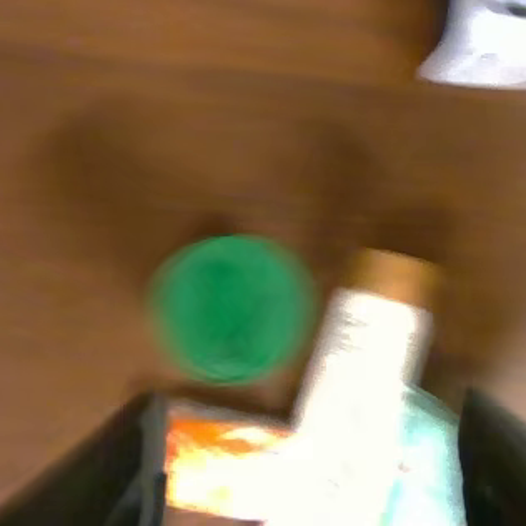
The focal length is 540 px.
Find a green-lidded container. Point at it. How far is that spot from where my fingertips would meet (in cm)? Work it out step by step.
Where the fingertips would meet: at (309, 418), depth ~ 9.5 cm
Green-lidded container: at (233, 290), depth ~ 24.0 cm
Forward = object depth - fingertip depth = 24.0 - 9.5 = 14.5 cm
Right of the fingertips ~ -3.5 cm
Down from the fingertips ~ -0.6 cm
Straight-line distance = sqrt(forward**2 + right**2 + down**2) = sqrt(14.5**2 + (-3.5)**2 + (-0.6)**2) = 14.9 cm
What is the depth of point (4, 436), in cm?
28.8
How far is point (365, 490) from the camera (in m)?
0.297
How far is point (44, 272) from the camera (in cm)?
29.5
